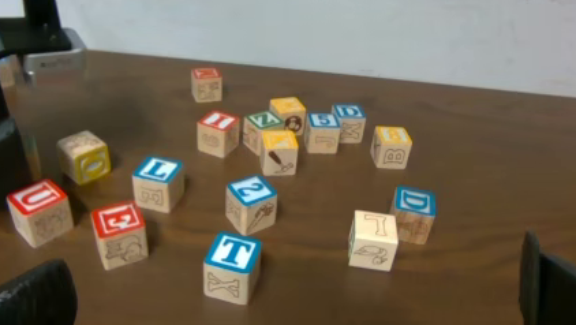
Question: What's the range from the camera to the point at column 507, row 37, in millimeters?
Answer: About 589 mm.

Question: Please determine whether the point at column 280, row 283 is closer to the camera than the point at column 161, row 6. Write 1 for yes and 0 for no.
Answer: 1

Question: In the actual world, the point at column 487, row 83 is how far from the point at column 346, row 64, in millimeters?
Answer: About 209 mm.

Question: Which is the more faraway one, the point at column 346, row 64 or the point at column 83, row 157?
Answer: The point at column 346, row 64.

Question: The point at column 12, row 37 is how far from the camera, in millimeters?
Answer: About 285 mm.

Question: What's the camera's distance to the point at column 487, row 83, in millimeters?
Answer: About 628 mm.

Question: Tell me the distance between the point at column 83, row 157 and the point at column 507, row 37. Report lengths in millimeters.
Answer: About 544 mm.

